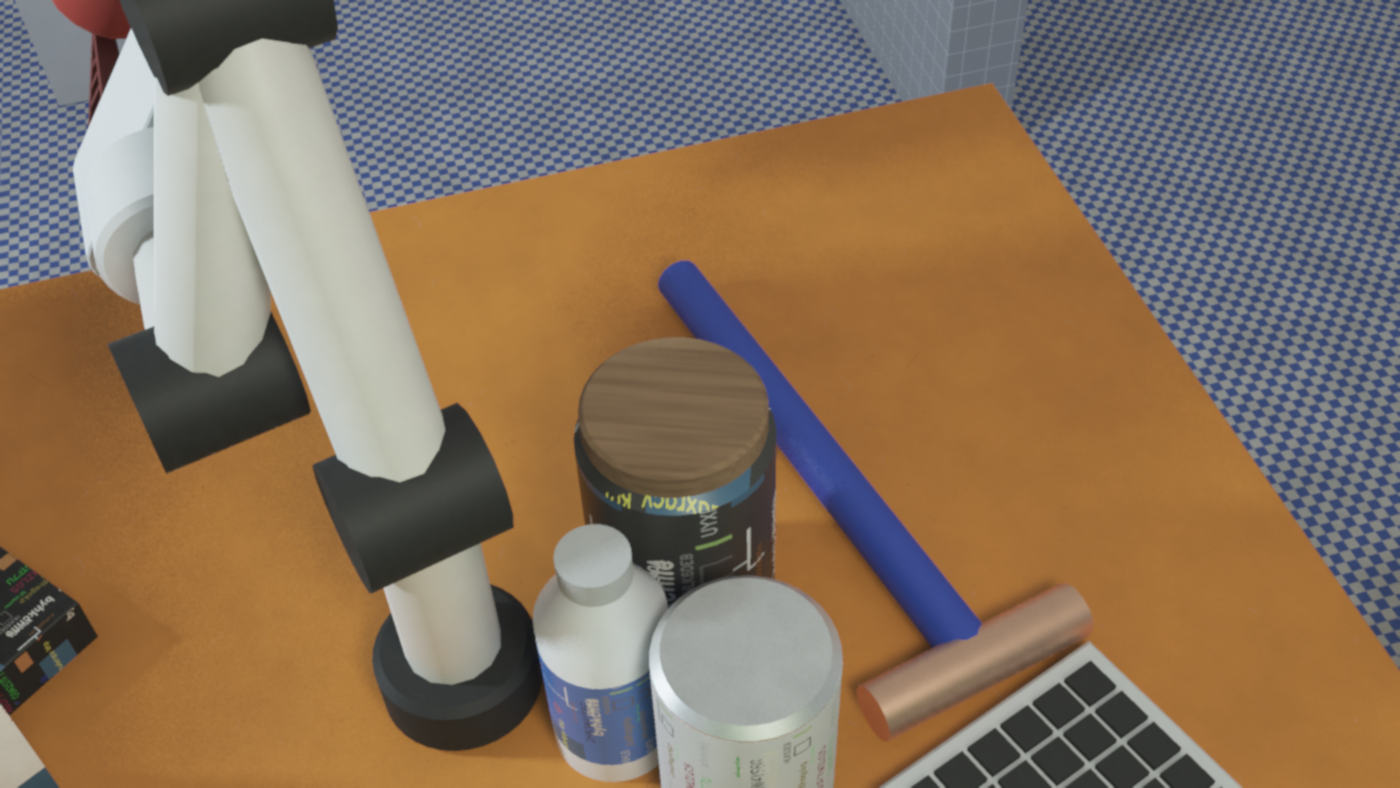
Query: Tell me how far into the scene the bottle near (600, 654) sits, measured from the camera. Round it.
Result: 24 inches
Query: Find the distance between the jar near (681, 461) and the camera. Round it.
Result: 24 inches
Query: The can near (746, 687) — depth? Round it.
Result: 23 inches
Query: Looking at this photo, is the point at (635, 755) farther from the camera than the point at (628, 309)? (Y/N)
Result: N
Query: Which has the lower depth value, the point at (415, 513) or the point at (45, 415)?
Result: The point at (415, 513)
Query: How far does the camera sit from the hammer near (889, 549)? Round it.
Result: 28 inches
Query: From where this photo was taken, how far away is the point at (692, 391)? Round it.
Result: 25 inches
Query: Along the viewing direction, how far away is the point at (885, 550)? Round it.
Result: 28 inches
